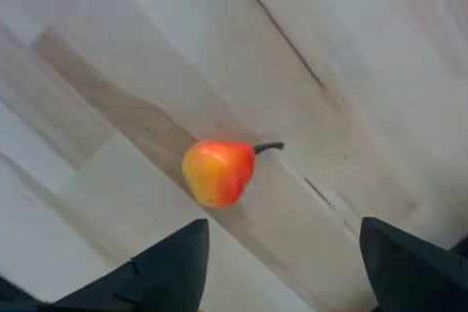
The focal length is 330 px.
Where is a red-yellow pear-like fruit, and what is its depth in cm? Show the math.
Pixel: (218, 172)
Endpoints: (231, 204), (233, 142)
Size in pixels = √((233 − 231)² + (204 − 142)²) = 62 px
True size ≈ 2.6 cm
Distance = focal length × true size ÷ size in pixels = 330 × 2.6 ÷ 62 = 13.8 cm
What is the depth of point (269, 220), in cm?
17.2
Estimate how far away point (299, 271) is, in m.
0.185
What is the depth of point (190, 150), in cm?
14.1
